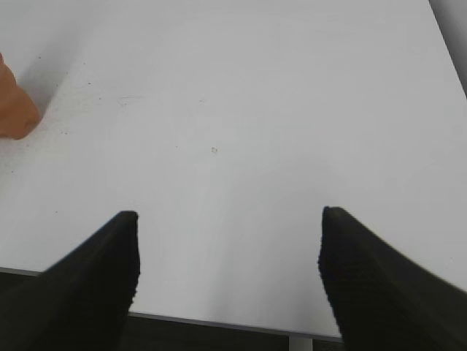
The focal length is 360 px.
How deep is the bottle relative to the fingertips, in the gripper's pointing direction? about 29.3 centimetres
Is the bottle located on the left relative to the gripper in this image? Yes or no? yes
